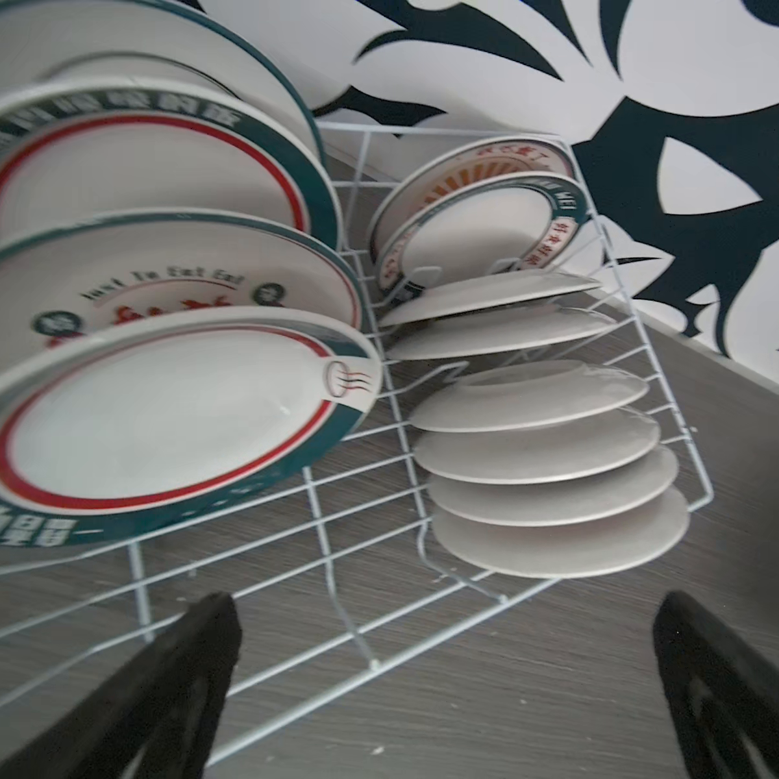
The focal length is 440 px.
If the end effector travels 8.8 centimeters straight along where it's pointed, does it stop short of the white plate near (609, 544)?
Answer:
yes
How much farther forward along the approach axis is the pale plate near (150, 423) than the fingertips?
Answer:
about 13.2 centimeters
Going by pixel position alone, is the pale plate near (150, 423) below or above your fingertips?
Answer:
above
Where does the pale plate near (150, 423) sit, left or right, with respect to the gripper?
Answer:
left
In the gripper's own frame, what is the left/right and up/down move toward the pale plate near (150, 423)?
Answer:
left: 15.1 centimeters, down: 3.7 centimeters
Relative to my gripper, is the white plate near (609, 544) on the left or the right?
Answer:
right
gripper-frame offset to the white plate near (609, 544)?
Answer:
right: 9.5 centimeters, down: 9.8 centimeters, forward: 11.2 centimeters
